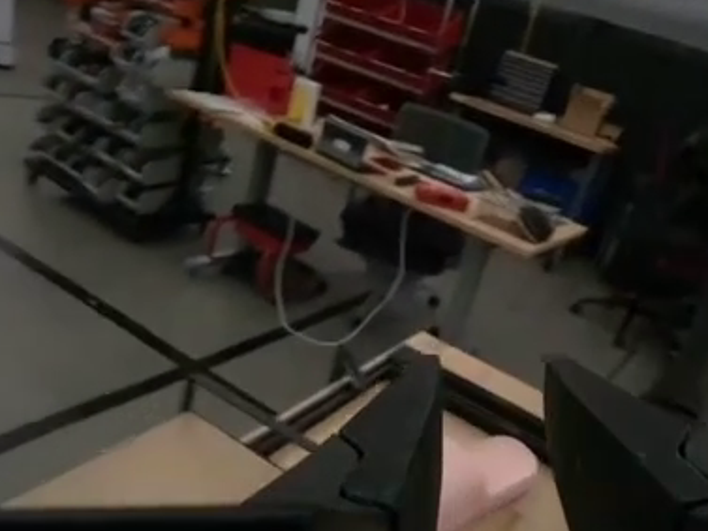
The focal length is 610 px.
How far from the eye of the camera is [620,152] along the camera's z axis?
14.167 feet

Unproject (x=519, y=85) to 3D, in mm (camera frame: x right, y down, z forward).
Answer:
(1296, -1411, 4663)

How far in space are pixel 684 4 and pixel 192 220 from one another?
3.687 metres

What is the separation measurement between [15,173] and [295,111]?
72.42 inches

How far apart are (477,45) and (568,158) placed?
3.950ft

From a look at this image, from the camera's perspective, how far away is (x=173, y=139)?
3.153 meters

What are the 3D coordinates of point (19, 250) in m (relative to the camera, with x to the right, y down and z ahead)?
(-1.447, -0.062, 2.881)

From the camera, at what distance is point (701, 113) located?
4.022m

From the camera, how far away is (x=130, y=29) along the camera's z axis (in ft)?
9.482

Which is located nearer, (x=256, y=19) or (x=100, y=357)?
(x=100, y=357)

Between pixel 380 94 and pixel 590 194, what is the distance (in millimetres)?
1880

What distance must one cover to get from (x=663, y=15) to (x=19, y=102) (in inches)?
188.02

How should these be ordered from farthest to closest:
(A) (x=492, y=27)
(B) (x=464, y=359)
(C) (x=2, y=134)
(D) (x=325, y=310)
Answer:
(A) (x=492, y=27) > (C) (x=2, y=134) > (D) (x=325, y=310) > (B) (x=464, y=359)

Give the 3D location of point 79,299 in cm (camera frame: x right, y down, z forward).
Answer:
(-109.9, 14.0, 263.5)

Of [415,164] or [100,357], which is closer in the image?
[100,357]

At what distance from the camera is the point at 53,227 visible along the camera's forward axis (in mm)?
3180

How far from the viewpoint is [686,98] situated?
4.079 m

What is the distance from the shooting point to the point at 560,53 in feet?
14.849

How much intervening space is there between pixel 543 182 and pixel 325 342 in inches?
99.19

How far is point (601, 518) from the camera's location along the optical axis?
0.243ft

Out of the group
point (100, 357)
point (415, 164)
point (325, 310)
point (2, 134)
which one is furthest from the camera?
point (2, 134)

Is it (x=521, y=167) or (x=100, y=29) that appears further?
(x=521, y=167)

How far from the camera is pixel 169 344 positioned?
2480 millimetres
